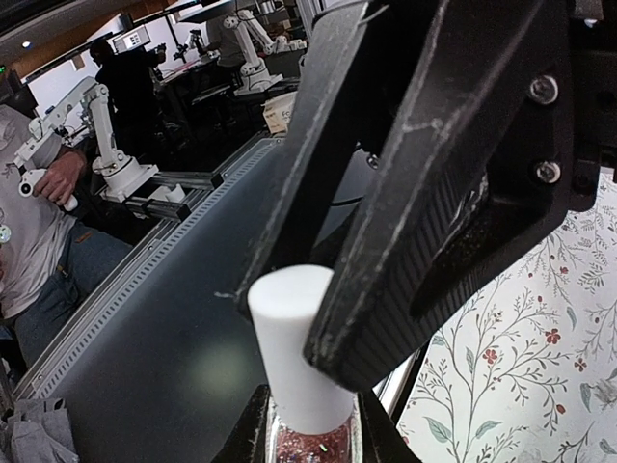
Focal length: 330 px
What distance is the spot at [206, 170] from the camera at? 2.588 meters from the camera.
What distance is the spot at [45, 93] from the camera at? 2.062 meters from the camera.
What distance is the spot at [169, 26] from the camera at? 3.002 meters from the camera.
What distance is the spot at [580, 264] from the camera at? 0.316 meters from the camera.
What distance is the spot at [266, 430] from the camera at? 0.068 meters from the camera.
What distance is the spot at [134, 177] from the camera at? 0.792 meters from the camera.
